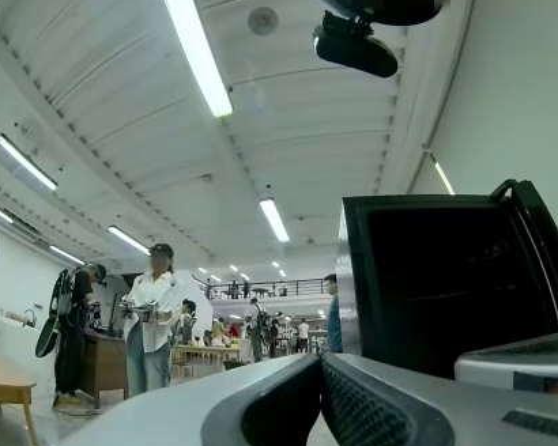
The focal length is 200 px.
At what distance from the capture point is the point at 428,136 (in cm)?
193.9

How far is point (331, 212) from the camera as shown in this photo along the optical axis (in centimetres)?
375.2

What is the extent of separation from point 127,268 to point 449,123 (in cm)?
709.2

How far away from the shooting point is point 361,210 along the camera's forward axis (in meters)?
0.329

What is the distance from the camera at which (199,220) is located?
408.6 centimetres

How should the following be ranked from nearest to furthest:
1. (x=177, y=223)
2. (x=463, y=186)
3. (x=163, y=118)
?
(x=463, y=186), (x=163, y=118), (x=177, y=223)

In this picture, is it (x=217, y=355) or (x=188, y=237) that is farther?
(x=188, y=237)

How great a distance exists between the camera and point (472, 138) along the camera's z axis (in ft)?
4.235

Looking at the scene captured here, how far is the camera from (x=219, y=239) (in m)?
4.698

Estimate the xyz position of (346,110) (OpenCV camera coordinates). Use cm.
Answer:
(70.8, -128.6, 213.1)

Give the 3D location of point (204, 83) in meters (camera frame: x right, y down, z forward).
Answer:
(-0.638, -1.155, 1.575)

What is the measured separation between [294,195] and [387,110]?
6.099 ft

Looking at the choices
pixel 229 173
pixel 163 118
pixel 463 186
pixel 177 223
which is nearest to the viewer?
pixel 463 186

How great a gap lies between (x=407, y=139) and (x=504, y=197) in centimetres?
221.5

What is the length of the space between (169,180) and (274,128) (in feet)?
6.067

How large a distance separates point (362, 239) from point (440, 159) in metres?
2.372

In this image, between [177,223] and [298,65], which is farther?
[177,223]

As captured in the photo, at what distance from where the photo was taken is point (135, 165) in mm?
2859

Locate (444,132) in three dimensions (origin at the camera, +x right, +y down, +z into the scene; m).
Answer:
(1.682, -1.037, 1.700)

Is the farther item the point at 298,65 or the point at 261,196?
the point at 261,196

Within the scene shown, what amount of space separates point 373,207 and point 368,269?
117 mm

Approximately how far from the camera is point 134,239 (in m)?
4.134

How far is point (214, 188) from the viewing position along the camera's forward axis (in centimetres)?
331.5
